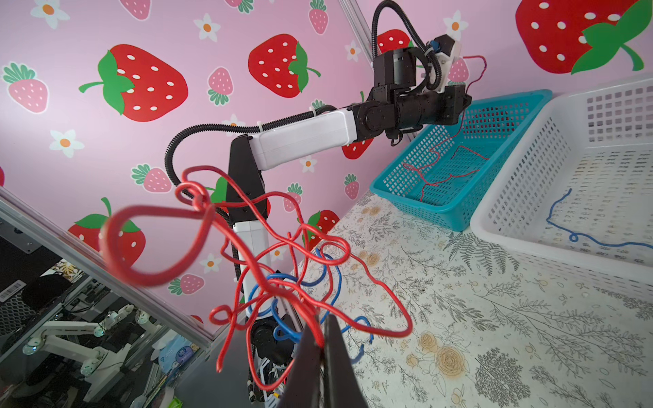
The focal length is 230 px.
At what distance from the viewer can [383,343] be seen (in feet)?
1.367

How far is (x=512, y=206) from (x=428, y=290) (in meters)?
0.198

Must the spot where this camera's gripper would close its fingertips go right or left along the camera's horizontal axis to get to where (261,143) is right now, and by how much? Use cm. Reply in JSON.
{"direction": "left", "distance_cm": 9.5}

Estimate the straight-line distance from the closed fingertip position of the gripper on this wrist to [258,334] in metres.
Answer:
0.408

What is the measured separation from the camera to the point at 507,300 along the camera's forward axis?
0.349m

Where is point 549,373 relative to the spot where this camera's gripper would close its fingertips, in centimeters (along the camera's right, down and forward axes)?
(27.3, 14.6, 17.9)

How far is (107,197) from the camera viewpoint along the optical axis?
0.599 m

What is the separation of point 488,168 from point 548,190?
115mm

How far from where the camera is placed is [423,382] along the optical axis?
34.1 centimetres

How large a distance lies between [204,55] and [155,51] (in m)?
0.112

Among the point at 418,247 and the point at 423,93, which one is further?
the point at 418,247

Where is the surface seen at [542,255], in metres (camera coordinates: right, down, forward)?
(0.260, 0.063, 0.270)

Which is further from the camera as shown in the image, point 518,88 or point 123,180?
point 123,180

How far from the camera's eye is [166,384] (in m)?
0.680

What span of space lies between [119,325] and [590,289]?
4.854 ft

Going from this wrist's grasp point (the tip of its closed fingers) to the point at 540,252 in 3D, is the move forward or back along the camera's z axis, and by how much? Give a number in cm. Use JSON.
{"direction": "forward", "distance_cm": 17.7}

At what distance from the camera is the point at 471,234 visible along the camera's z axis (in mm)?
462

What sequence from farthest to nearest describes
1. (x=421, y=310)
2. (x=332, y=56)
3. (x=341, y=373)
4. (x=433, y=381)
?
(x=332, y=56) → (x=421, y=310) → (x=433, y=381) → (x=341, y=373)

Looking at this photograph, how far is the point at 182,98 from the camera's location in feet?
2.047

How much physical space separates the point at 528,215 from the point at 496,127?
0.292 meters

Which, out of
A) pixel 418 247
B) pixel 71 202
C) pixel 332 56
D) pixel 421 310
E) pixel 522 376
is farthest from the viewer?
pixel 332 56

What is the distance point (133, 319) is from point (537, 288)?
1.383m

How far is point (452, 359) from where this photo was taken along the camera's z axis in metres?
0.340

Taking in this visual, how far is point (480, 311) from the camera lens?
1.186 feet

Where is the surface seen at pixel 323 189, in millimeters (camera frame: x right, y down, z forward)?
(4, -32, 834)

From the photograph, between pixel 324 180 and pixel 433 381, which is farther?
pixel 324 180

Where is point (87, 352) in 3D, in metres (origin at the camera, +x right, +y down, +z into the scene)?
(-0.996, 0.610, 0.967)
